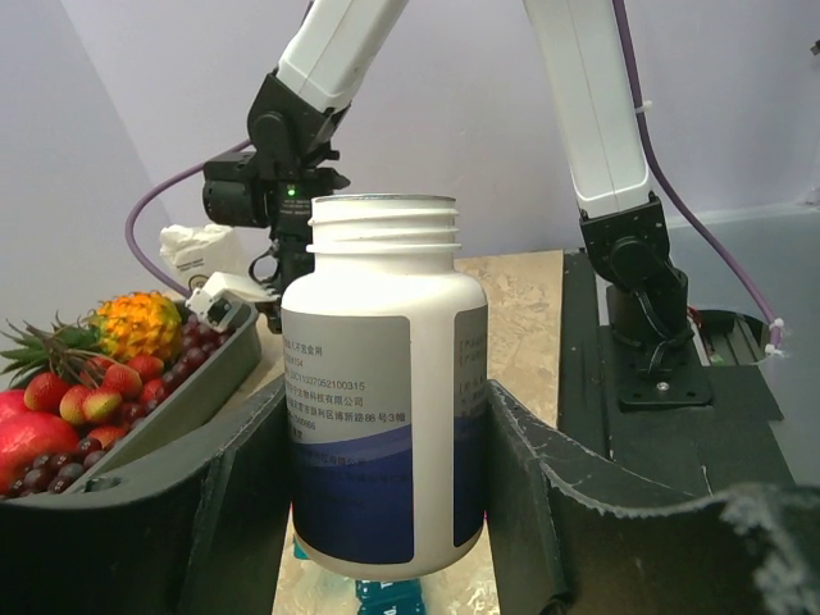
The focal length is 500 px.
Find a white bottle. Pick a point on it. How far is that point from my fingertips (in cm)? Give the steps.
Where the fingertips would meet: at (390, 394), depth ≈ 14.8 cm
White bottle: at (386, 326), depth ≈ 10.1 cm
Ahead = object depth - fingertip depth = 10.1 - 14.8 = -4.7 cm
Right of the fingertips ≈ 0.2 cm
Down from the fingertips ≈ -2.1 cm
Distance = sqrt(ahead^2 + right^2 + down^2) = sqrt((-4.7)^2 + 0.2^2 + (-2.1)^2) = 5.2 cm
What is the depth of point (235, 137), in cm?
79.9
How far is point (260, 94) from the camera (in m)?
0.404
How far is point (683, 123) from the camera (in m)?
0.631
